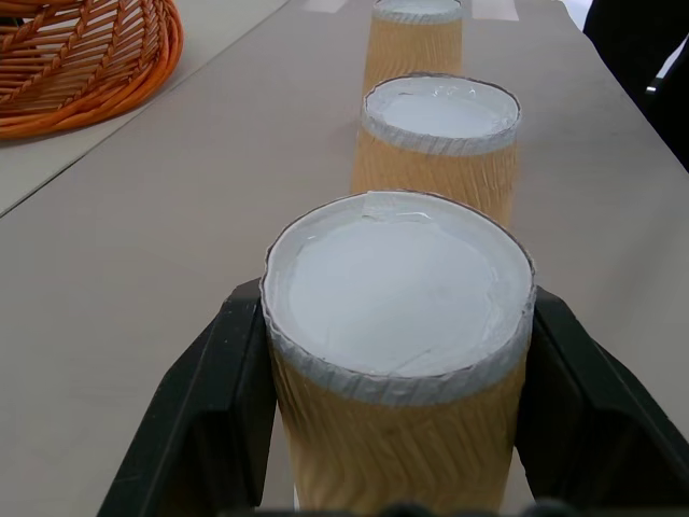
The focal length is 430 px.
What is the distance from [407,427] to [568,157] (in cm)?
26.1

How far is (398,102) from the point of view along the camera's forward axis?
13.8 centimetres

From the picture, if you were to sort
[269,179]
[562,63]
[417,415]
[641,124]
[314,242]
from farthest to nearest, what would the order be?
[562,63] → [641,124] → [269,179] → [314,242] → [417,415]

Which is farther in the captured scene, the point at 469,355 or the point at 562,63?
the point at 562,63

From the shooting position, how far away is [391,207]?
0.295ft

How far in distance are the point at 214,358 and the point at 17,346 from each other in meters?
0.145

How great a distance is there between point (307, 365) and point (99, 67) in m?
0.330

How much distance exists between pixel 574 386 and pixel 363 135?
0.326 ft

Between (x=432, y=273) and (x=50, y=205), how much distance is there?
239mm

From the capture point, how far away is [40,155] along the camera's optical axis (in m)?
0.273

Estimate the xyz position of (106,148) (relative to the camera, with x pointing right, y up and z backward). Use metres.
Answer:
(-0.158, 0.073, -0.280)

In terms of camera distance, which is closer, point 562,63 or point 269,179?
point 269,179

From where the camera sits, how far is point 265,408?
74 mm

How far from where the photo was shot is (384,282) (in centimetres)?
7.7

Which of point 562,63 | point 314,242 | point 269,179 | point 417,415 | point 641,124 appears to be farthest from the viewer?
point 562,63

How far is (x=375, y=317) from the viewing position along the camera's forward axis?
0.070 m

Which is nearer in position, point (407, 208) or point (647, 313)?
point (407, 208)

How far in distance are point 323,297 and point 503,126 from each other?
0.085 meters

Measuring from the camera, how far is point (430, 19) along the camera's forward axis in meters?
0.223

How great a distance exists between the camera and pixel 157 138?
0.948 feet

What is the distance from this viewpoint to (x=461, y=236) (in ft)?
0.271

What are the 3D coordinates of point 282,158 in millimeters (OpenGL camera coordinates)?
(-39, 63, -267)

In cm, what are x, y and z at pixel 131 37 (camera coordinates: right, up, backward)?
(-16.3, 17.1, -32.4)
